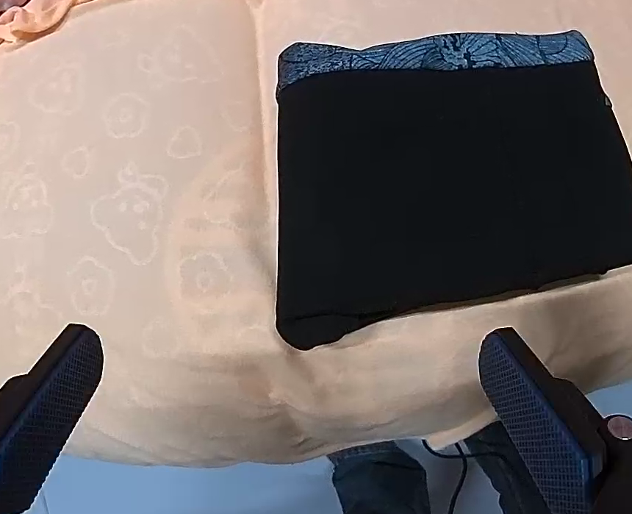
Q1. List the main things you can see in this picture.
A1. A black fabric item with a blue patterned band, a peach patterned cover, two dark gripper fingers, a person's legs and a dark cable are in view.

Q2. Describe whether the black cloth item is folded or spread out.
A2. It is neatly folded into a compact shape.

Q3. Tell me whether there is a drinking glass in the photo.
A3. No, there isn't.

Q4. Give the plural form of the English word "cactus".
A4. The plural of "cactus" is "cacti", though "cactuses" is also accepted.

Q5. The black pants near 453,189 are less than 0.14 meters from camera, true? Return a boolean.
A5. False

